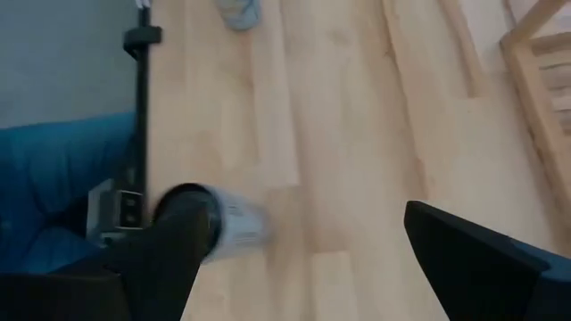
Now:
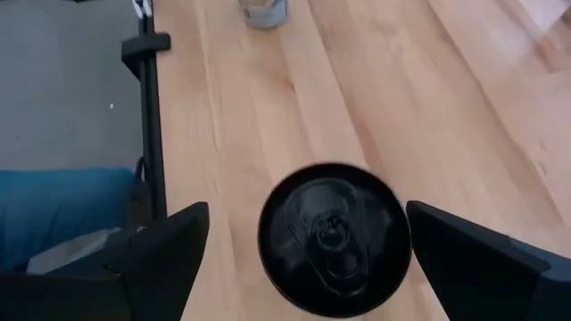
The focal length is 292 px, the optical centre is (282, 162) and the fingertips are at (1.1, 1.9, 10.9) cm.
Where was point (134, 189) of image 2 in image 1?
[124, 159]
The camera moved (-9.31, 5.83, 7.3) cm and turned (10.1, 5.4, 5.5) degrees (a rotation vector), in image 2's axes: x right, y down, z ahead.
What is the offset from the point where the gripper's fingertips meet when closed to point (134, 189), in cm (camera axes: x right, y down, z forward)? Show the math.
Match in image 1: (124, 159)
Lens distortion: small
With the camera's turn undone = (124, 159) rotated by (-10.1, -5.4, -5.5) degrees = (86, 230)
Shift in x = 86 − 134 = -48 px
Pixels from centre = 86 − 282 = -196 px
Depth = (focal length × move right − pixels from centre × move ahead) / shift = (292 × (-9.31) − (-196) × 7.3) / (-48) = (-2718.52 − (-1430.8)) / (-48) = -1287.72 / (-48) = 26.8 cm
Right of the camera ≈ -13.7 cm
Down from the camera ≈ 2.5 cm
Offset = (right, down, depth) − fingertips = (-13.7, 2.5, 26.8) − (1.1, 1.9, 10.9) = (-14.8, 0.6, 15.9) cm
Would the fingertips close on that exact spot? no
